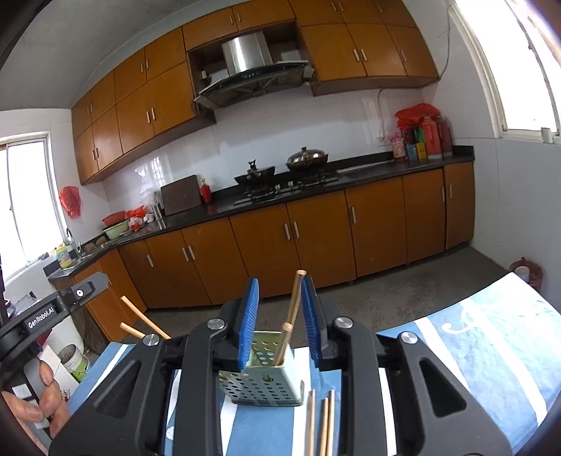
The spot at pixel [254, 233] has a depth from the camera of 55.2 in.
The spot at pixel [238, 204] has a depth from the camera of 56.7 in.
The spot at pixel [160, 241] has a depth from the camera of 57.4 in.
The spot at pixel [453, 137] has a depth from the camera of 50.7 in.
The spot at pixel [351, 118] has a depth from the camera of 64.6 in.
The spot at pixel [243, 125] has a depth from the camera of 67.6 in.
